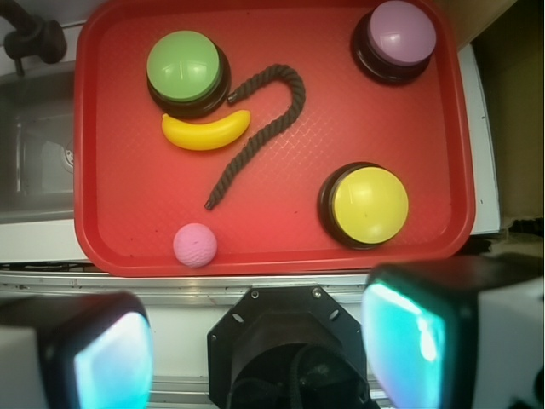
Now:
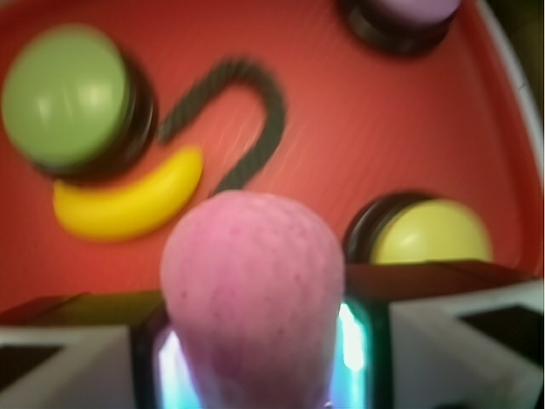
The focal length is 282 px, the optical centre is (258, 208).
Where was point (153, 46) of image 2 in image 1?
[234, 49]
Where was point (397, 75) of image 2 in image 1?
[381, 93]
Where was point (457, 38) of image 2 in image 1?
[431, 76]
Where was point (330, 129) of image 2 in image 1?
[329, 118]
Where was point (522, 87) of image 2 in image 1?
[482, 118]
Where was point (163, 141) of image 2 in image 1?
[230, 103]
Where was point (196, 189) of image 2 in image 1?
[241, 136]
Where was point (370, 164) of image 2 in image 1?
[350, 144]
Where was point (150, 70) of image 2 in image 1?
[229, 63]
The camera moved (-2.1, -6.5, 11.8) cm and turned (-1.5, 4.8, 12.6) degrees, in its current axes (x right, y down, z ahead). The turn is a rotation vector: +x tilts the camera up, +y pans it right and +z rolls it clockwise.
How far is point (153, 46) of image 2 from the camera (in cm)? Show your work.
Same point in image 1: (234, 49)
Lens distortion: too large to triangulate
Estimated depth ≈ 18.8 cm
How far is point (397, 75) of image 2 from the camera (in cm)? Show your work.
Same point in image 1: (381, 93)
Lens distortion: small
With the camera's turn undone = (381, 93) rotated by (1.5, -4.8, -12.6) degrees = (327, 67)
Parallax in x = 327 - 397 = -70 px
Pixels from centre = 327 - 258 = 69 px
Depth = (focal length × move right - pixels from centre × move ahead) / parallax = (282 × (-2.1) - 69 × 11.8) / (-70) = (-592.2 - 814.2) / (-70) = -1406.4 / (-70) = 20.1 cm
